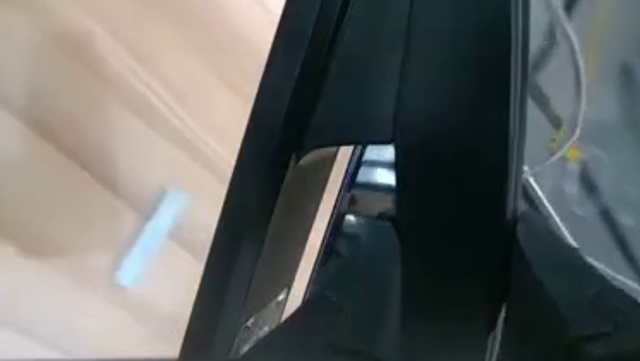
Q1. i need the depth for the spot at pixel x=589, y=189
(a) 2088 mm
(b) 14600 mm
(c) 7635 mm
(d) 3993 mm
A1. (a) 2088 mm

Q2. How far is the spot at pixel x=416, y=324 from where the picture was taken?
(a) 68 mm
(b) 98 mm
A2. (b) 98 mm

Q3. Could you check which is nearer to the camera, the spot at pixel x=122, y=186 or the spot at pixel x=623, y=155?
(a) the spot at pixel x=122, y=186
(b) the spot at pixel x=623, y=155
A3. (a) the spot at pixel x=122, y=186

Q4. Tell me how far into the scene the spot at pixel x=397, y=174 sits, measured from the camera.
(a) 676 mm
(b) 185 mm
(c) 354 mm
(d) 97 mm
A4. (d) 97 mm

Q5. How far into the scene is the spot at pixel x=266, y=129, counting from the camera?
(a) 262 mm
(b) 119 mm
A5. (b) 119 mm

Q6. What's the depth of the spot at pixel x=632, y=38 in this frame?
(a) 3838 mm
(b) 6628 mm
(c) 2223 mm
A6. (c) 2223 mm

